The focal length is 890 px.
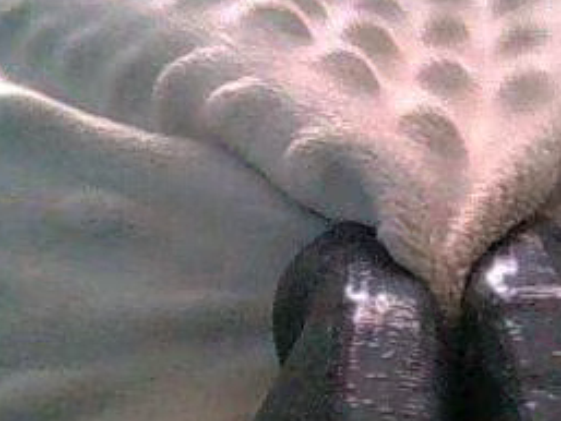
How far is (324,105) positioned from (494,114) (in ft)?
0.079

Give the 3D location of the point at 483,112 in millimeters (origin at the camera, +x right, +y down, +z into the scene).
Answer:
(28, -13, 118)

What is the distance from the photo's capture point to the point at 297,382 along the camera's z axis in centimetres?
6.8

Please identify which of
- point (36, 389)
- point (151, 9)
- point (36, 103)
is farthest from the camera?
point (151, 9)

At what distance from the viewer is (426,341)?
70mm

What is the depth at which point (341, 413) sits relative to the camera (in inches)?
2.47

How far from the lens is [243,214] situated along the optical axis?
109 mm

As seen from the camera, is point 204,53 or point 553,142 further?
point 204,53

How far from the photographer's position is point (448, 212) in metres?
0.086

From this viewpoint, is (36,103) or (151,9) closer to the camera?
(36,103)

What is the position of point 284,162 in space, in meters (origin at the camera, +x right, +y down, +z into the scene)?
(0.001, -0.006, 0.104)

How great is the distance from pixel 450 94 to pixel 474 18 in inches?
1.35

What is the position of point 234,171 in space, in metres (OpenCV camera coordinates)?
(-0.006, -0.005, 0.112)

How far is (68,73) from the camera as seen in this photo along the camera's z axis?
14.3 centimetres

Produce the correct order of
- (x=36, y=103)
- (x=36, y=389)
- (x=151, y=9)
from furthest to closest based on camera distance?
(x=151, y=9) > (x=36, y=103) > (x=36, y=389)

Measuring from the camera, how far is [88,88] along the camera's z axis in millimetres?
139

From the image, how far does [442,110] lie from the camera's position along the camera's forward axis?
118mm

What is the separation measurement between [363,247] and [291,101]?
0.033 metres

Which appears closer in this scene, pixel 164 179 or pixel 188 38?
pixel 164 179

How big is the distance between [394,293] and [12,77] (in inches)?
3.72

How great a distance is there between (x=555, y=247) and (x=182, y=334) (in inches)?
1.77

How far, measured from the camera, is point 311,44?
0.138 m

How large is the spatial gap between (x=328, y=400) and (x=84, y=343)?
1.87 inches
